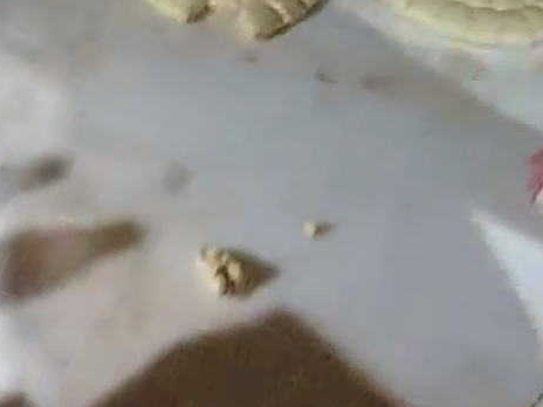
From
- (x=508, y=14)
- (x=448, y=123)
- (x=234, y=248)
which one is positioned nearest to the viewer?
(x=234, y=248)

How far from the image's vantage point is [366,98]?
878 mm

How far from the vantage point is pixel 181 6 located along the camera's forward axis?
887mm

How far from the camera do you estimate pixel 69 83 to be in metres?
0.867

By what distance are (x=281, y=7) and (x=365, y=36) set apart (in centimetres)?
11.2

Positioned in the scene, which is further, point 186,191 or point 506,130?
point 506,130

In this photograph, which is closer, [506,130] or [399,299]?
[399,299]

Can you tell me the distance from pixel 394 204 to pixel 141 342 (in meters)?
0.290

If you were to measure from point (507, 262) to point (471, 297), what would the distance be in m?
0.051

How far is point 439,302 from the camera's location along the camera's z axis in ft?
2.404

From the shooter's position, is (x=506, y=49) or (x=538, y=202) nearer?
(x=538, y=202)

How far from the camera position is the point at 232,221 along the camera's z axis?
2.336ft

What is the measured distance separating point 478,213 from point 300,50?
29.8cm

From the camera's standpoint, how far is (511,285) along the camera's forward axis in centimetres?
74.1

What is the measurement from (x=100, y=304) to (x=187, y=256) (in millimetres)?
101

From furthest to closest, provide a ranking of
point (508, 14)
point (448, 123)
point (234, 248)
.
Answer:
1. point (508, 14)
2. point (448, 123)
3. point (234, 248)

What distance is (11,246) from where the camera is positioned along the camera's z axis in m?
0.673

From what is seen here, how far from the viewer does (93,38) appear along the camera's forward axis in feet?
2.876

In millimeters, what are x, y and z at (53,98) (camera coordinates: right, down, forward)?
(-268, -128, 852)

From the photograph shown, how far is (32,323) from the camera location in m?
0.619

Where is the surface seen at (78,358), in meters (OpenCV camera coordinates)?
(-0.165, 0.131, 0.614)

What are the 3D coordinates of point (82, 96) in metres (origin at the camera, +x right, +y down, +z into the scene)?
(-0.237, -0.133, 0.871)
